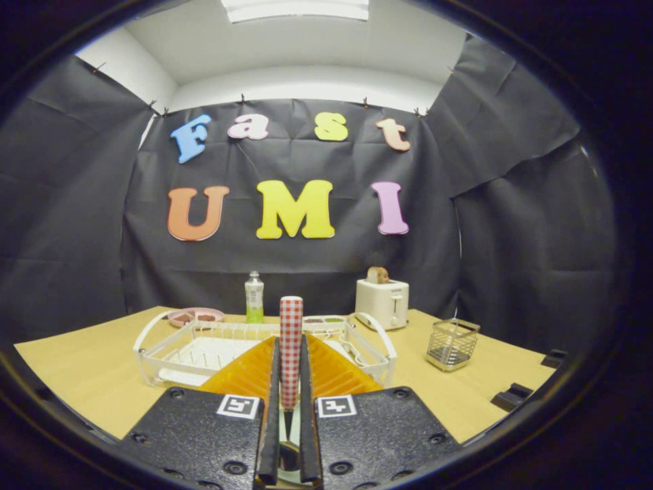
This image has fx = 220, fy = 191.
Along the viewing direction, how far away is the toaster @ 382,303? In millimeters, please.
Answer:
644 mm
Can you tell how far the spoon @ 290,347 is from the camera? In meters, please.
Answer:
0.119 m
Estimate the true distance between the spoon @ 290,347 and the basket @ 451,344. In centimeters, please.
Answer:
37.3 cm
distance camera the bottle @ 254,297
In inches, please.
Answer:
25.5 in
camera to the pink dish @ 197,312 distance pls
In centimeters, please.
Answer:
67.7 cm
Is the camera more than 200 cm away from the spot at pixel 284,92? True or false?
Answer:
False
